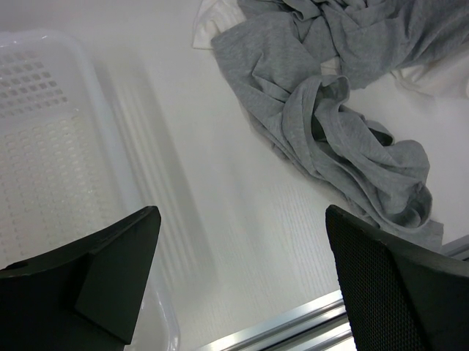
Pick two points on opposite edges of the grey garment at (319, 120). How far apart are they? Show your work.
Actual span ~ 42.4 cm
Edges: (229, 30), (440, 241)
Apparent span = sqrt((440 - 229)**2 + (241 - 30)**2) = 298 px
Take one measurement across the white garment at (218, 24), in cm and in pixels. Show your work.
Actual span ~ 6.4 cm
Edges: (193, 24), (236, 24)
Apparent span = 236 - 193 = 43 px
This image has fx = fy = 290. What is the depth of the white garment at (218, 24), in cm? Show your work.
Distance = focal length * actual span / apparent span = 290 * 6.4 / 43 = 43.2 cm
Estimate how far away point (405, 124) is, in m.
0.443
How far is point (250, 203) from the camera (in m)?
0.382
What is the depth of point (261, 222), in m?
0.380
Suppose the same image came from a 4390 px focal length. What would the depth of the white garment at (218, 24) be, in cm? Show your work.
Distance = focal length * actual span / apparent span = 4390 * 6.4 / 43 = 653.4 cm
